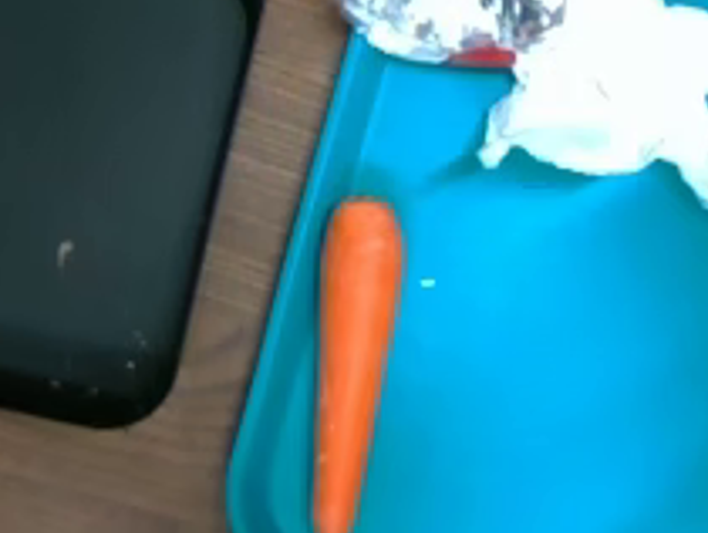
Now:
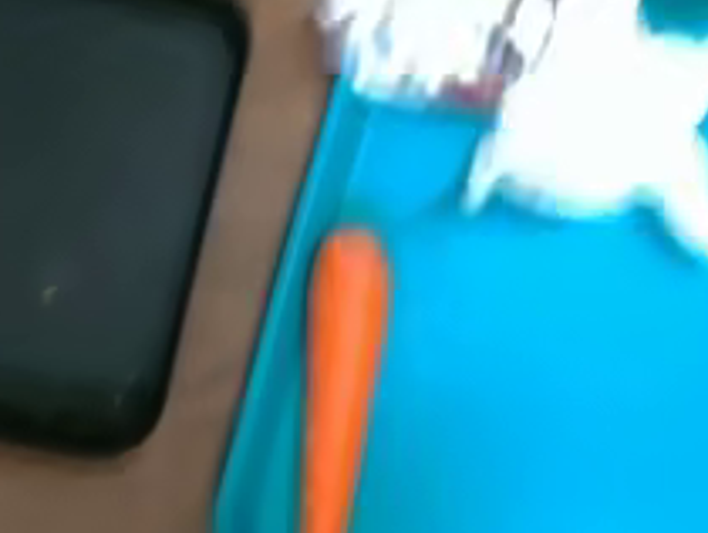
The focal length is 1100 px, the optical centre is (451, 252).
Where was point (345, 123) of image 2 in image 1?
[359, 84]
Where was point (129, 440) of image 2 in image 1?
[142, 405]
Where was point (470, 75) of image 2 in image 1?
[482, 41]
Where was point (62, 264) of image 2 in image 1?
[74, 227]
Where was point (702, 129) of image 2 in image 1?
out of view
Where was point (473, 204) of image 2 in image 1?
[488, 166]
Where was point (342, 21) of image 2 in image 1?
out of view
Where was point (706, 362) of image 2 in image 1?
out of view
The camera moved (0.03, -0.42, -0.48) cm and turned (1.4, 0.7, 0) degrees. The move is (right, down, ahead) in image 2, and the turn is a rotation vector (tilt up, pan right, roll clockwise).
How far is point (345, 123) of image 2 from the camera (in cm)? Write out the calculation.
In image 1: (359, 84)
Lens distortion: small
Corrected for the turn = (359, 84) rotated by (-1.4, -0.7, 0) degrees = (346, 111)
Parallax in y = 111 - 123 = -12 px
Pixels from centre = 111 - 252 = -141 px
Depth = (focal length × move down - pixels from centre × move ahead) / parallax = (1100 × (-0.42) - (-141) × (-0.48)) / (-12) = (-462 - 67.68) / (-12) = -529.68 / (-12) = 44.1 cm
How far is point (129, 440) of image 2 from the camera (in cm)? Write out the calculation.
In image 1: (142, 405)
Lens distortion: small
Corrected for the turn = (142, 405) rotated by (-1.4, -0.7, 0) degrees = (126, 433)
Parallax in y = 433 - 440 = -7 px, too small to triangulate
Depth ≈ 42.5 cm
